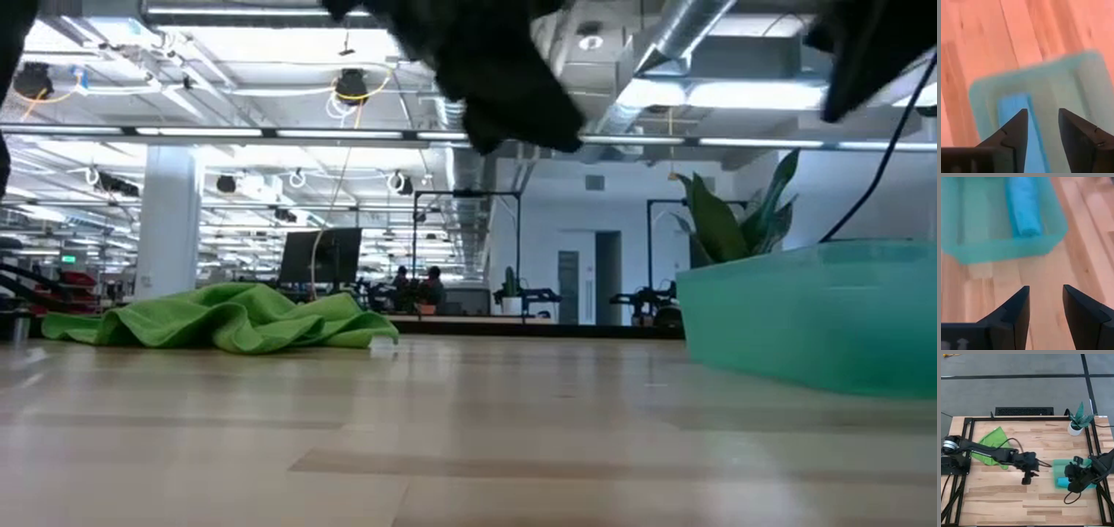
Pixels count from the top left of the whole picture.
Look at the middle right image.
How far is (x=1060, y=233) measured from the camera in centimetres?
23.5

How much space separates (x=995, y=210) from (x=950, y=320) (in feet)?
0.721

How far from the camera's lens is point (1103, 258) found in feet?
0.958

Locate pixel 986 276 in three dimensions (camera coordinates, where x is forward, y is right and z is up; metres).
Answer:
(0.260, -0.068, -0.021)

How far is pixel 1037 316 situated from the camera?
9.33 inches

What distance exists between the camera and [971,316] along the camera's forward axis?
0.230m

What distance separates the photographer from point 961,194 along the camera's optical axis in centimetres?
33.5

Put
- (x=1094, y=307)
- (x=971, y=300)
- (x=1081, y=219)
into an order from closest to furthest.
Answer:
1. (x=1094, y=307)
2. (x=971, y=300)
3. (x=1081, y=219)

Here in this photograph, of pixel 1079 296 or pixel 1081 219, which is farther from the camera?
pixel 1081 219

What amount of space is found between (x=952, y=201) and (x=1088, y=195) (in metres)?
0.303

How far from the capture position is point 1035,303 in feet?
0.806

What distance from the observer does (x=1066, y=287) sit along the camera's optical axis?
100 millimetres

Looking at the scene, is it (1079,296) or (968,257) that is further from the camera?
(968,257)

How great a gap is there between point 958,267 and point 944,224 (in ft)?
0.313

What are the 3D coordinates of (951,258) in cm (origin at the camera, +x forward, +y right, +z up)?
(26.8, -12.9, 0.9)

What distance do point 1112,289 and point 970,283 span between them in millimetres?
241

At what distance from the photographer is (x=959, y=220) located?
30.5 cm

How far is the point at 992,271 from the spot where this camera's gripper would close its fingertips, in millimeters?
171

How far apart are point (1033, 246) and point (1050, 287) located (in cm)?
7.5

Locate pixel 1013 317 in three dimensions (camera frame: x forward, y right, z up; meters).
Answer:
(0.062, -0.005, -0.022)

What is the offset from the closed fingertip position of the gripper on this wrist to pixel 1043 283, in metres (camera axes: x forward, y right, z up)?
(0.152, 0.014, -0.013)

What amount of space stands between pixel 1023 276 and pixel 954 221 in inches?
6.82

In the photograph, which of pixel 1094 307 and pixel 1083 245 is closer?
pixel 1094 307

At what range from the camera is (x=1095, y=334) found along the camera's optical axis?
0.202ft

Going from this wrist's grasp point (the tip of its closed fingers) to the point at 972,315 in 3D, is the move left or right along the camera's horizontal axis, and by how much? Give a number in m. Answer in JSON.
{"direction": "left", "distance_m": 0.095}

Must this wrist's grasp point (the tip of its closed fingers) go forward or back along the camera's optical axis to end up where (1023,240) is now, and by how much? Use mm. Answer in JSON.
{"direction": "forward", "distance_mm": 115}

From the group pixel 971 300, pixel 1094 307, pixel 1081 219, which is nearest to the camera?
pixel 1094 307
